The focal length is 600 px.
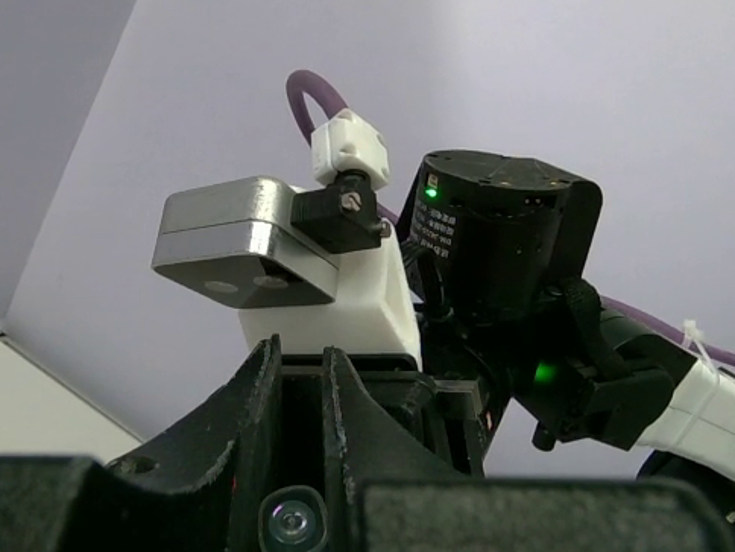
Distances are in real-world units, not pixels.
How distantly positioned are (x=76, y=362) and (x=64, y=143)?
31.7 cm

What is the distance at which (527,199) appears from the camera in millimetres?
206

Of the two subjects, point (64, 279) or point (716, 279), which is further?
point (64, 279)

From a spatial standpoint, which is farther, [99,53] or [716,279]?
[99,53]

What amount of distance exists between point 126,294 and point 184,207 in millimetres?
733

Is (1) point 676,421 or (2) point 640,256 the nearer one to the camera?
(1) point 676,421

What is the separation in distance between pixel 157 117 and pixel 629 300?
630 millimetres

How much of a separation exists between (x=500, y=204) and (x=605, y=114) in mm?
518

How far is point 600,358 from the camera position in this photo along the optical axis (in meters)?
0.247

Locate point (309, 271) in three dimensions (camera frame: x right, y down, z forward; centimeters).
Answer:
(-1.5, -0.1, 15.5)

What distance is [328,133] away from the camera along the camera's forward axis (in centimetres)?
15.5

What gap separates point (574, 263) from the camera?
244mm

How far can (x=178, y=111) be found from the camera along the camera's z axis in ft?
2.557

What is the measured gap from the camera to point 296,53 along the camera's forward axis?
2.411 feet

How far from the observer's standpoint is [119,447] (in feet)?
2.291

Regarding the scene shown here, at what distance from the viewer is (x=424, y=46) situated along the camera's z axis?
0.696 meters

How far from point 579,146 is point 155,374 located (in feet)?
2.040

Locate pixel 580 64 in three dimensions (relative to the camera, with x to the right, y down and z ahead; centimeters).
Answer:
(22.9, -22.8, 65.8)

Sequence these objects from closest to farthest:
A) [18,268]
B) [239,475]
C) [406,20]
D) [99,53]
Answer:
1. [239,475]
2. [406,20]
3. [99,53]
4. [18,268]

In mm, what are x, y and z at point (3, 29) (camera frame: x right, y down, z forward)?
(-397, -269, 625)

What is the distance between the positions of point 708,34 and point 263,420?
0.696 m

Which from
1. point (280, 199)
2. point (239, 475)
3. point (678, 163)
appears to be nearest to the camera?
point (239, 475)

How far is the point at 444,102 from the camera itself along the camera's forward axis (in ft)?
2.285
